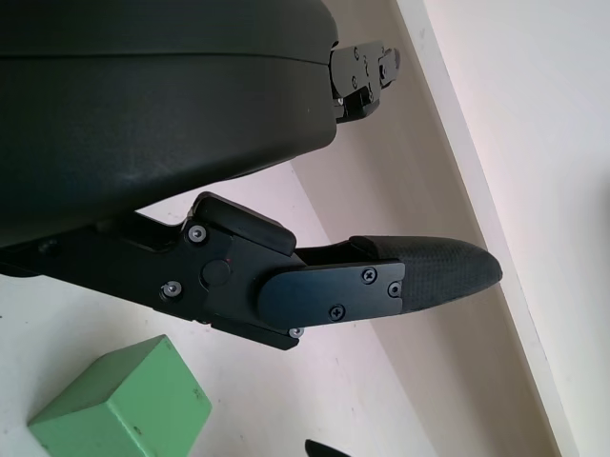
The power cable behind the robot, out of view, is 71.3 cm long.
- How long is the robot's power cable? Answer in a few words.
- 71.3 cm
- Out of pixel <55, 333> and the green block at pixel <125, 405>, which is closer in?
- The green block at pixel <125, 405> is nearer.
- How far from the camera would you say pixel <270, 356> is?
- 0.298 m from the camera.
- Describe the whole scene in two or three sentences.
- A black mechanical gripper with visible screws and a dark textured fingertip reaches in from the left. Below it, a green block rests on a white surface. A beige strip runs diagonally behind the gripper, with a plain white area to the right.
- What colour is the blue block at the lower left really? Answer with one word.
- Green
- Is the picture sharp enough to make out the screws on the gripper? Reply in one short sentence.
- Yes, the screws are clearly visible.
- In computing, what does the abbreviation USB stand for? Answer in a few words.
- Universal Serial Bus
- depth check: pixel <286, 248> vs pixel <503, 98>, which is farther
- The more distant is pixel <503, 98>.
